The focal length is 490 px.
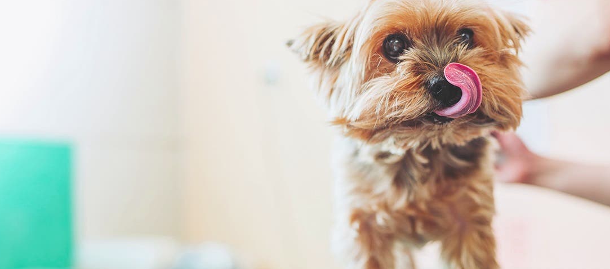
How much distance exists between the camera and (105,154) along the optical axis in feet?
6.81

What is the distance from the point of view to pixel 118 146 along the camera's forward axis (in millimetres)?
2116

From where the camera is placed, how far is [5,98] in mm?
1741

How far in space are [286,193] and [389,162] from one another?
2.78 ft

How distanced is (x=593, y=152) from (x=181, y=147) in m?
1.75

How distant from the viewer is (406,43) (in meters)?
0.33

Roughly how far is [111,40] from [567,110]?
5.91ft

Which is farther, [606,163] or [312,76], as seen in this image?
[606,163]

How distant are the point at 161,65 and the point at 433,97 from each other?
1.97 m

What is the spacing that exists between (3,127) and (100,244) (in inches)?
21.7

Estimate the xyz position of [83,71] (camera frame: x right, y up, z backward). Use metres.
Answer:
(-0.89, 0.25, -2.00)

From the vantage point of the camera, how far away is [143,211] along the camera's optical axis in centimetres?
220

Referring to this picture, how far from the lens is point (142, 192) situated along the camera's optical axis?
7.22ft

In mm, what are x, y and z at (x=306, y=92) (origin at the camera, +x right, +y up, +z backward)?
(2, 58, -670)

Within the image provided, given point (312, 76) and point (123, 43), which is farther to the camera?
point (123, 43)

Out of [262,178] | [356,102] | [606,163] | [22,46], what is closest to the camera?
[356,102]

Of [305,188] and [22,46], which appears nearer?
[305,188]

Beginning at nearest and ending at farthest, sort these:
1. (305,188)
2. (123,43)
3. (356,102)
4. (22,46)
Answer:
(356,102)
(305,188)
(22,46)
(123,43)

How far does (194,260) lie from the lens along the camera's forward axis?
177 centimetres

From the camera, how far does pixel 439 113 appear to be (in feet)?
1.03

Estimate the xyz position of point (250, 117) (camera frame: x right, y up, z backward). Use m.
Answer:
(-0.17, 0.05, -1.53)

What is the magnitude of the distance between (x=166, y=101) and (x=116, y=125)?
23 cm

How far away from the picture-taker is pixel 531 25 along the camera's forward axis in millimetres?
401
